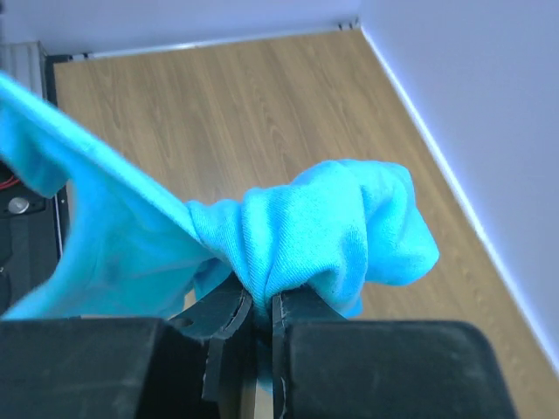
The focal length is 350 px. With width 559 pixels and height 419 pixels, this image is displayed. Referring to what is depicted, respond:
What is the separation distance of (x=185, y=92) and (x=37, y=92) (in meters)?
0.277

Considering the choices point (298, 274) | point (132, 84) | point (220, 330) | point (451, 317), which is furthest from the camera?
point (132, 84)

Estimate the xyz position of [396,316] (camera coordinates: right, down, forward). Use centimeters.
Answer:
(19.1, 17.2, 56.8)

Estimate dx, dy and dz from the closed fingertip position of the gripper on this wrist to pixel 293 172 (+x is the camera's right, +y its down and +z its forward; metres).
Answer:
(0.029, -0.093, 0.499)

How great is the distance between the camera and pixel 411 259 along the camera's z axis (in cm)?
13.5

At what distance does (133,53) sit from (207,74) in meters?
0.160

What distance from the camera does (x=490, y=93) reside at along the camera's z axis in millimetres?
575

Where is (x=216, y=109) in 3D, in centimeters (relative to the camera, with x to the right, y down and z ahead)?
(-12.8, -20.2, 68.0)

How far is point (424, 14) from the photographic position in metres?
0.654

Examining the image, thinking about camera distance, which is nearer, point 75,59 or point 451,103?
point 451,103

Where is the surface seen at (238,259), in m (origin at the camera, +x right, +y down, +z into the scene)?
(-0.012, 0.013, 0.098)

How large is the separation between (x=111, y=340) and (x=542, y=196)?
0.663m

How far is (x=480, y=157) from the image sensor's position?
2.045 ft

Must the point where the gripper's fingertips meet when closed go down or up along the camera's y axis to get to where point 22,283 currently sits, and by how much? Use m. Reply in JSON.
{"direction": "down", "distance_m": 0.086}

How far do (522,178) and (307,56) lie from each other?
0.497m

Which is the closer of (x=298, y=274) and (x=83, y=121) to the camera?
(x=298, y=274)

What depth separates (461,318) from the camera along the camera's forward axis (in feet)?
1.912

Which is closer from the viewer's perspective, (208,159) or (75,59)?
(208,159)

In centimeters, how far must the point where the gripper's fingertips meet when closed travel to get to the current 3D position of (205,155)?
51.9

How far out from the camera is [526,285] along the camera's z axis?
0.603 m

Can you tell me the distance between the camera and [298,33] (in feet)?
2.753

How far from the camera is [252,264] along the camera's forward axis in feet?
0.313

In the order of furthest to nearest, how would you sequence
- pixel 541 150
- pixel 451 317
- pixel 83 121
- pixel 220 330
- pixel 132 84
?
pixel 132 84
pixel 83 121
pixel 451 317
pixel 541 150
pixel 220 330

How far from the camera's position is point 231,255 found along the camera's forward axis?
3.89 inches

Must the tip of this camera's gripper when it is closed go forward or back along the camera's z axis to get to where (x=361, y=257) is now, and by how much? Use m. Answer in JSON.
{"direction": "back", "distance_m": 0.040}

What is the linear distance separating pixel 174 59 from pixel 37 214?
0.399 metres

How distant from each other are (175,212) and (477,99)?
0.650 m
